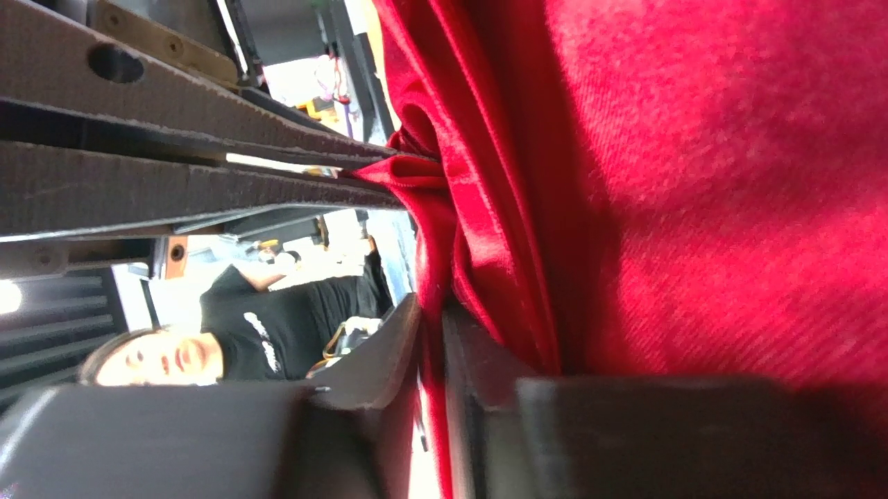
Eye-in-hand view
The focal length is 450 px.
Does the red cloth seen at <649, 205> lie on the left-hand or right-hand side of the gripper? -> Pretty sure it's right.
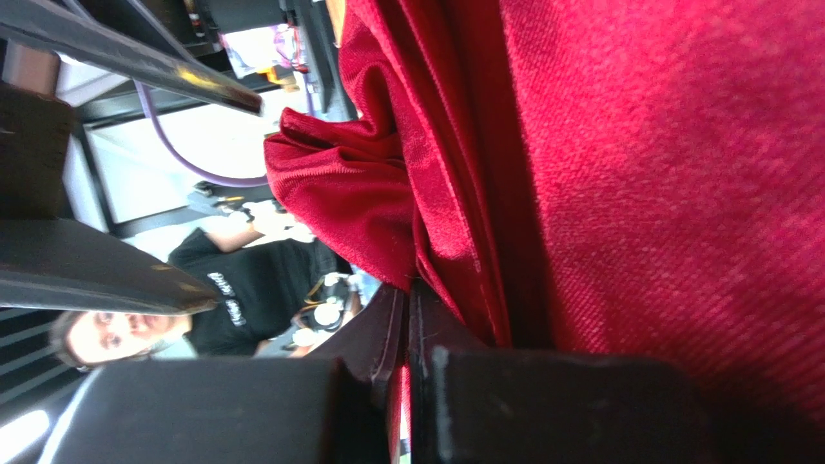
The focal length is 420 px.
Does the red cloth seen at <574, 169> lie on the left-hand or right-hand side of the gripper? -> Pretty sure it's right.
